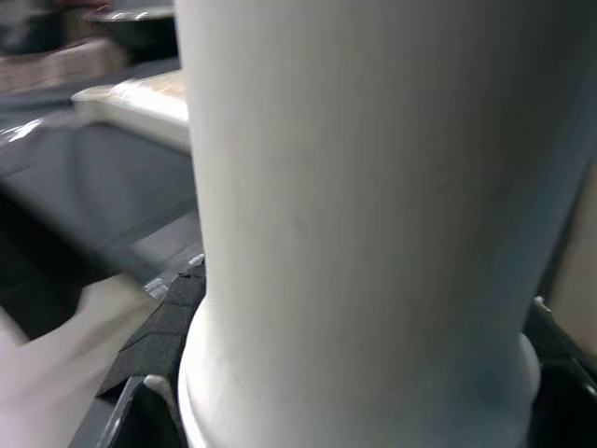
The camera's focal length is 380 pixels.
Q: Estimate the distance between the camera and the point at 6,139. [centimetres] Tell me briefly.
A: Roughly 48.5 cm.
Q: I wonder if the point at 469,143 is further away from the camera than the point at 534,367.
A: no
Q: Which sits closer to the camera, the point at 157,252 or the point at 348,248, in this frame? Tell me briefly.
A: The point at 348,248, it seems.
